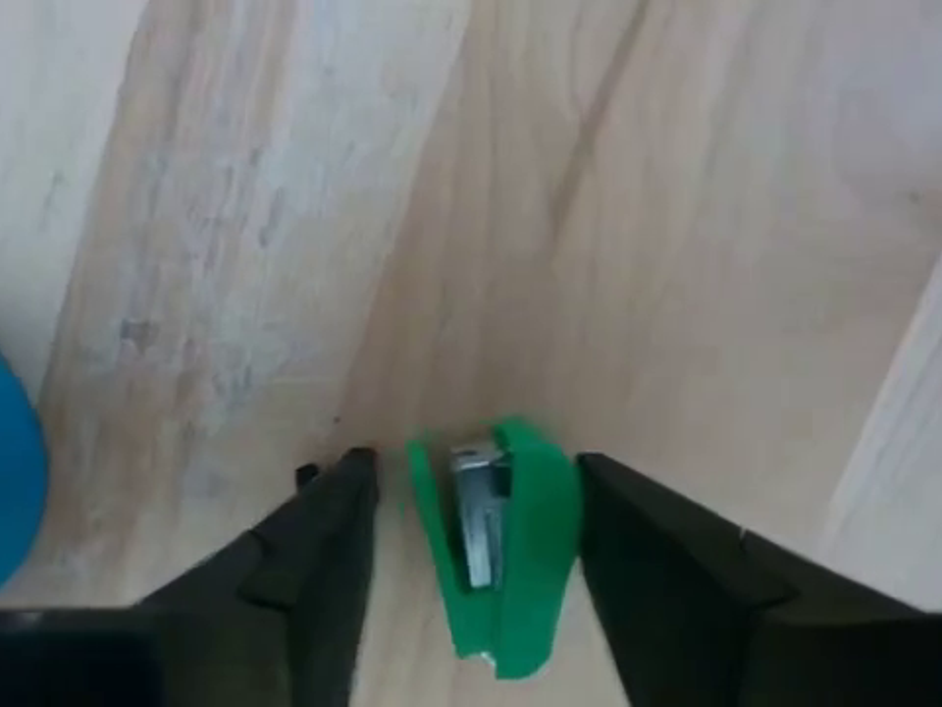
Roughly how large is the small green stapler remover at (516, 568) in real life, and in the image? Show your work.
Physical span ≈ 3.4 cm
Edges: (485, 440), (541, 667)
Span in the image = √((541 − 485)² + (667 − 440)²) = 234 px
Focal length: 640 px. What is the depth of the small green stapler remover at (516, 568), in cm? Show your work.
Distance = focal length × physical span / span in the image = 640 × 3.4 / 234 = 9.3 cm
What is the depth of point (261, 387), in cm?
8.9
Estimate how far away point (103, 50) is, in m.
0.079
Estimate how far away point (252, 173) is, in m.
0.083
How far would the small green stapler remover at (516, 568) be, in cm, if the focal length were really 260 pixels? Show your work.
Distance = focal length × physical span / span in the image = 260 × 3.4 / 234 = 3.8 cm
